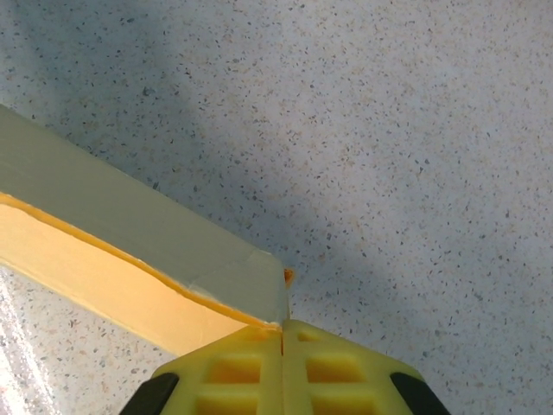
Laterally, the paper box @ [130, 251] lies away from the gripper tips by 3.8 cm to the left.
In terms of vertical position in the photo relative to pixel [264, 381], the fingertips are further up.
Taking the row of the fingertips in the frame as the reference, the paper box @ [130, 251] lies above it.
